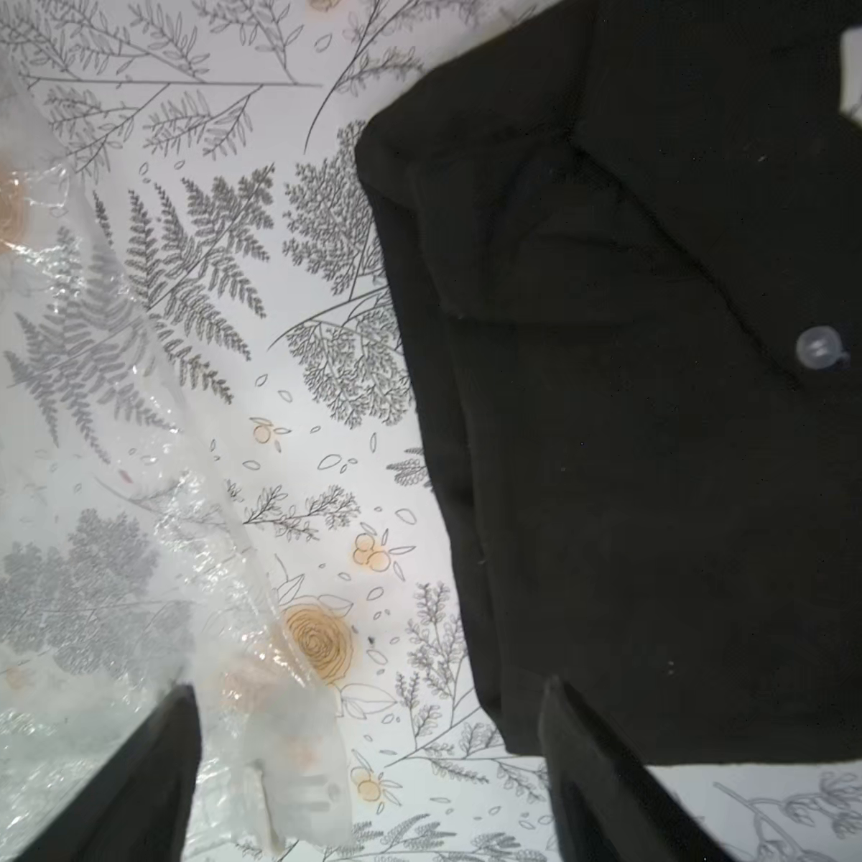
Input: Along the approach vector, what's the offset from the TCP to the black shirt at (712, 449)? Use centimetres.
Output: 7.9 centimeters or so.
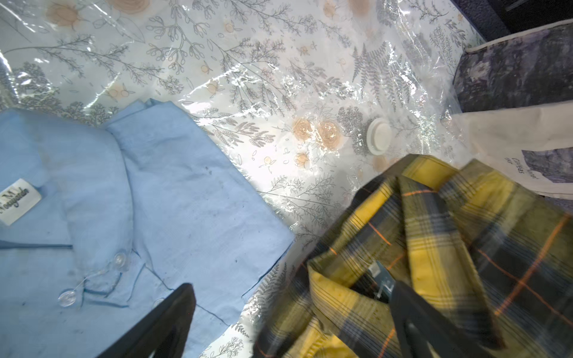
Input: Along the approach vector, what's the offset from the TCP to the plaid collar at (434, 232)? Use centimetres.
Output: 7.6 centimeters or so.
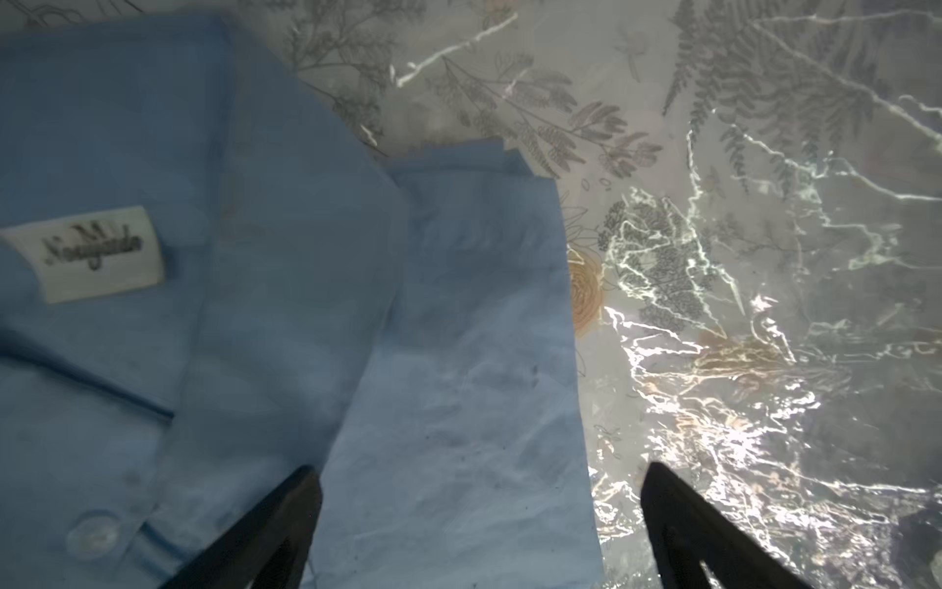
Input: Along the approach vector, what's the offset from the TCP to the white woven label at (97, 252)? Use centimetres.
Output: 3.1 centimeters or so.
